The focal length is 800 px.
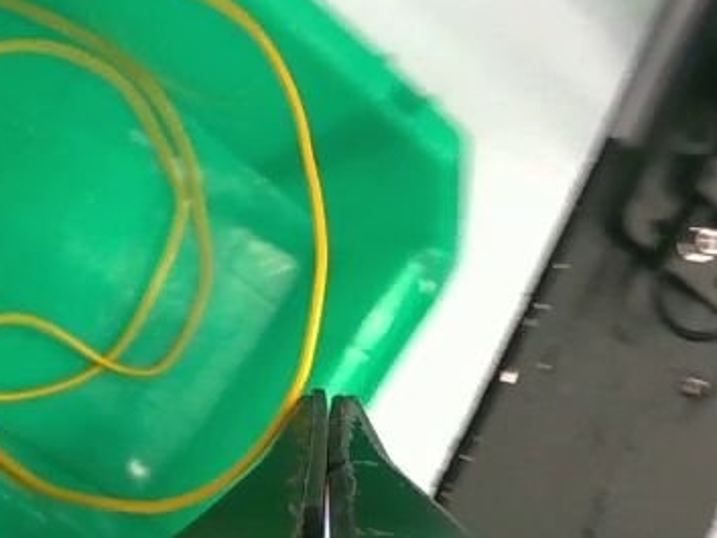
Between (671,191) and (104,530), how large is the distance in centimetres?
23.2

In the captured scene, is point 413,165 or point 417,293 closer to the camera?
point 413,165

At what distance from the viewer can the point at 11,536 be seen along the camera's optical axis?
13.3 centimetres

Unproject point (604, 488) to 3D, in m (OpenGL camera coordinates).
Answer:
(0.091, -0.081, -0.290)

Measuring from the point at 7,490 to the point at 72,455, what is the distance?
76 millimetres

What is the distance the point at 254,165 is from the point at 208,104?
0.085 ft

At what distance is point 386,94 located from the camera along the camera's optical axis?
0.170m

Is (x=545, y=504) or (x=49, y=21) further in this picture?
(x=545, y=504)

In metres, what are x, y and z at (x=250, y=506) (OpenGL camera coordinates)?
(-0.013, -0.028, -0.093)

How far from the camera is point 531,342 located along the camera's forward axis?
28.0cm

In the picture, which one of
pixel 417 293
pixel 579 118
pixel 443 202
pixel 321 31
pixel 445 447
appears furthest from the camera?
pixel 579 118

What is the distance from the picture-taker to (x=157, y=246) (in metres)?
0.221

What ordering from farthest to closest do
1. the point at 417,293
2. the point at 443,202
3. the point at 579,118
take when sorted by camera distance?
the point at 579,118 > the point at 417,293 > the point at 443,202

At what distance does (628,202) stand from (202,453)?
178mm

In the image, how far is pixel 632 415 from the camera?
0.296 metres

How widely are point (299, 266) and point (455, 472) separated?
0.089 meters

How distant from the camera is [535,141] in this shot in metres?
0.287

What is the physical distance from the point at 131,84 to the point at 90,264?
51mm

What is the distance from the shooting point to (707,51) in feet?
1.012

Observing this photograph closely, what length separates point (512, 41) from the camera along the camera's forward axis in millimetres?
284

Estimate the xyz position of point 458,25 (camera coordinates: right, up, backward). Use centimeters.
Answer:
(3.3, 8.2, -27.4)

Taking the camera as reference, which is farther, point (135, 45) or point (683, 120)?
point (683, 120)

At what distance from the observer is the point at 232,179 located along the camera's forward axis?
231mm
